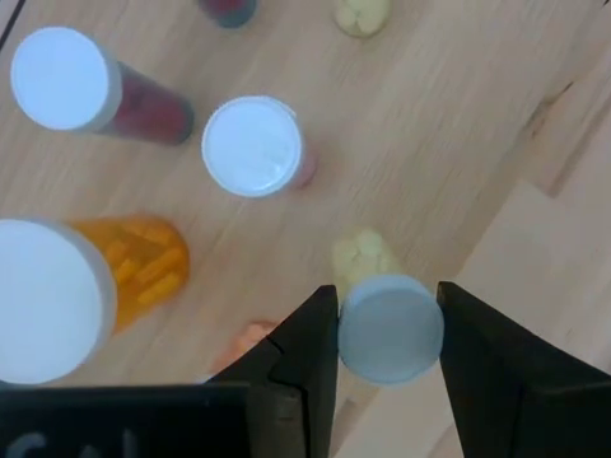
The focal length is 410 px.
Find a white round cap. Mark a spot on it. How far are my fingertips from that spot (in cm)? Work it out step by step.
Where the fingertips would meet: at (383, 305), depth ~ 11.0 cm
White round cap: at (390, 328), depth ~ 9.4 cm
Forward = object depth - fingertip depth = 9.4 - 11.0 = -1.6 cm
Right of the fingertips ~ 0.0 cm
Down from the fingertips ~ 0.3 cm
Distance = sqrt(forward**2 + right**2 + down**2) = sqrt((-1.6)**2 + 0.0**2 + 0.3**2) = 1.6 cm
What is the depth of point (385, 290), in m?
0.093
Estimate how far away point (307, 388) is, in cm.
6.8
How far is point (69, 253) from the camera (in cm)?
10.6
